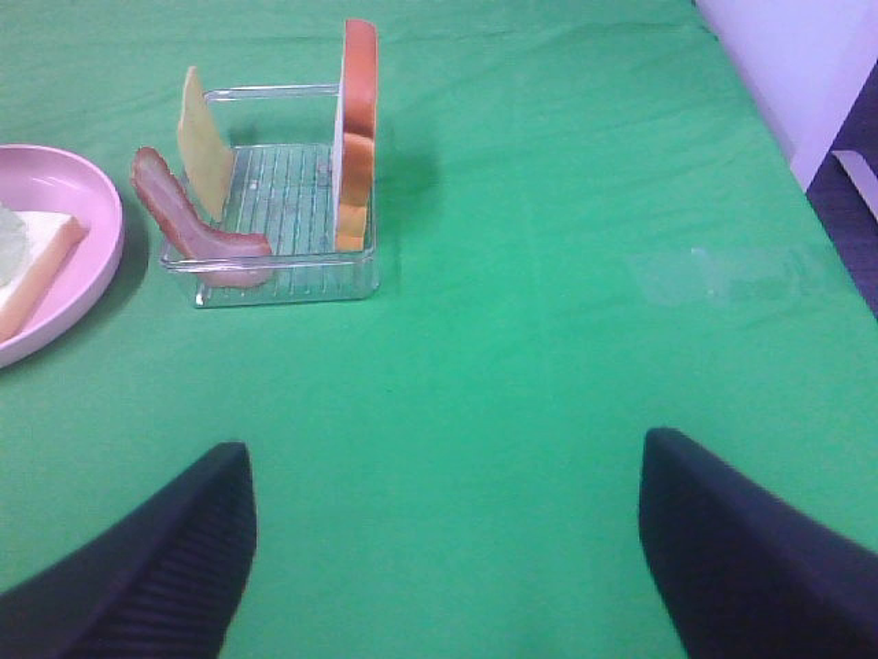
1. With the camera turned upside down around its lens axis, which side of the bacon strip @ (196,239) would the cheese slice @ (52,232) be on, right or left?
right
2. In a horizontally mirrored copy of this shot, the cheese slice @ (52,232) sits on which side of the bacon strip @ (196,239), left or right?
right
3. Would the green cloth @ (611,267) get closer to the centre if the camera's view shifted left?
no
